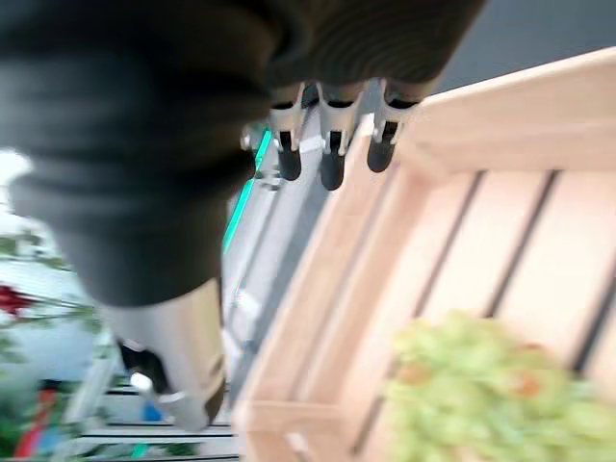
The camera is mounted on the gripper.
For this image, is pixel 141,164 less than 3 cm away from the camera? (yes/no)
no
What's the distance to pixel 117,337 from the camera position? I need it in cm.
approx. 6.4 cm
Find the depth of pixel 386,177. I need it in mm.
approx. 356 mm
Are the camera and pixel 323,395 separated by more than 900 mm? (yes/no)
no
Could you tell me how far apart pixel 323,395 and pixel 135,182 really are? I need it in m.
approx. 0.386 m
